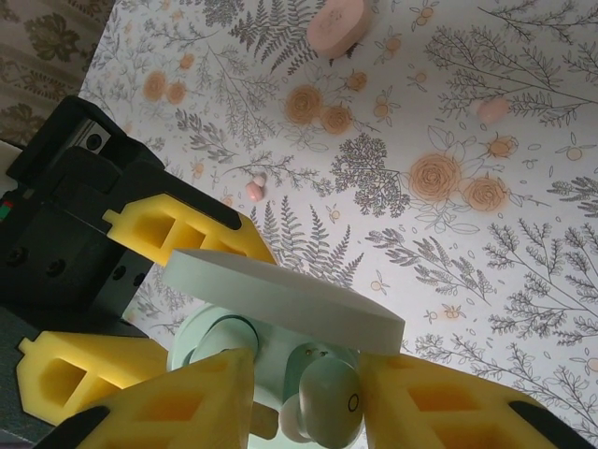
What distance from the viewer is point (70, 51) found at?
1.839ft

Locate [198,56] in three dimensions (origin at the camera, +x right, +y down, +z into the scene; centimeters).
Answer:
(-12.2, -19.9, 43.0)

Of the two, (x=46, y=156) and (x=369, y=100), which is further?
(x=369, y=100)

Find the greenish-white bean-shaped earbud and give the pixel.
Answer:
(332, 412)

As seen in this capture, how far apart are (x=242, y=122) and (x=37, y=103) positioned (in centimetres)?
38.9

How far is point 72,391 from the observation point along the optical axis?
10.1 cm

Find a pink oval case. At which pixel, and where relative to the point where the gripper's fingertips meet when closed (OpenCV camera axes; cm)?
(336, 23), offset (3.0, -21.5, 23.2)

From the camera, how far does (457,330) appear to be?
28.8 centimetres

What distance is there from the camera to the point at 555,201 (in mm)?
266

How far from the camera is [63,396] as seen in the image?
9.9 centimetres

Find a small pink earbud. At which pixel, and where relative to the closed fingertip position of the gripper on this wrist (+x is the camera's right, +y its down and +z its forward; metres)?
(252, 191), offset (-0.050, -0.069, 0.274)

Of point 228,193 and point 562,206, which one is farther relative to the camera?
point 228,193

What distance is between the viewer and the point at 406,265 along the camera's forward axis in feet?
1.013

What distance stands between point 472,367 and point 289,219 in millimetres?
202

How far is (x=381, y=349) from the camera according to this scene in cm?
7.5

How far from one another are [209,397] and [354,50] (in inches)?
13.64

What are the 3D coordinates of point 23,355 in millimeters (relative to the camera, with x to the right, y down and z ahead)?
(-75, 35, 97)

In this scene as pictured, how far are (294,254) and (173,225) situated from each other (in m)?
0.248

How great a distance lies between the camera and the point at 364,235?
0.327 metres

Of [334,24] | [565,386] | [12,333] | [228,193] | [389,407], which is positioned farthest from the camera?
[228,193]
